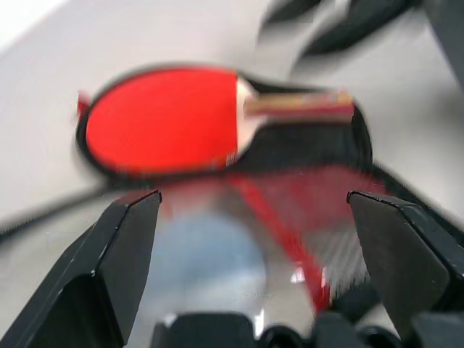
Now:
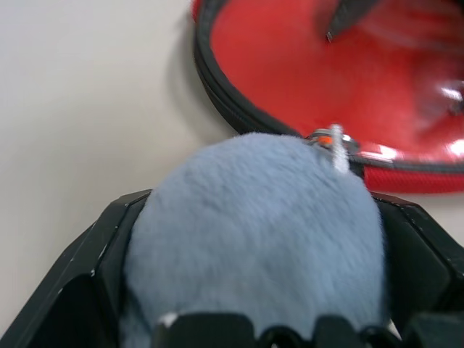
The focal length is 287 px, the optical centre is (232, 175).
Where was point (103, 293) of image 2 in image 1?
on the gripper
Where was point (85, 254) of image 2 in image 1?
on the gripper
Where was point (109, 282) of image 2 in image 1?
on the gripper
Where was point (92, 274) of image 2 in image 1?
on the gripper
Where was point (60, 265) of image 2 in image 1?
on the gripper
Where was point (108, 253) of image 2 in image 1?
on the gripper
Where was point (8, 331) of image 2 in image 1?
on the gripper
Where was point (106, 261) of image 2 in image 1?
on the gripper
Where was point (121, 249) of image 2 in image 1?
on the gripper
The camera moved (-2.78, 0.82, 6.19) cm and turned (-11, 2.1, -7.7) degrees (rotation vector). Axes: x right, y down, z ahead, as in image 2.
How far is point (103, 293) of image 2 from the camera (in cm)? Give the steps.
Same point in image 1: it moves with the camera, so can't triangulate
Depth by eye ≈ 6.0 cm
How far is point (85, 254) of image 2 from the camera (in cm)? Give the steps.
Same point in image 1: it moves with the camera, so can't triangulate
Depth by eye ≈ 6.2 cm
